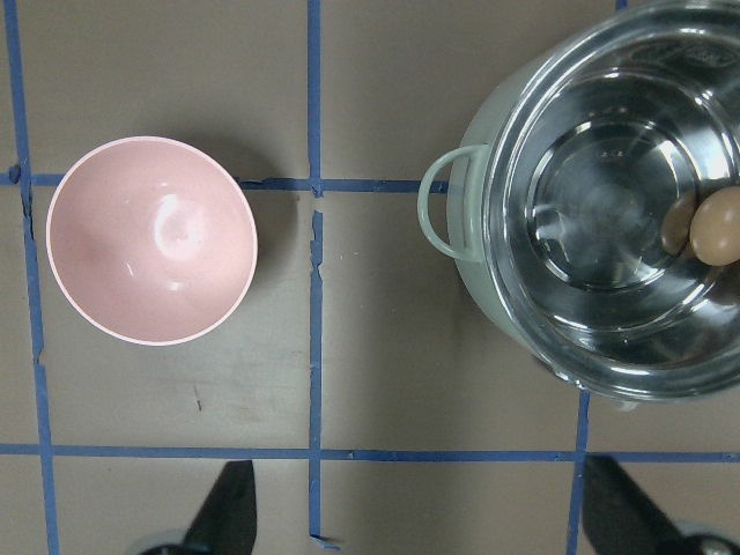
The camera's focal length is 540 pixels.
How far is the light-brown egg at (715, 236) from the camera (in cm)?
39.0
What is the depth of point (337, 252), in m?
0.447
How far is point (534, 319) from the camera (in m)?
0.327
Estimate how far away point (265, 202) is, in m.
0.440
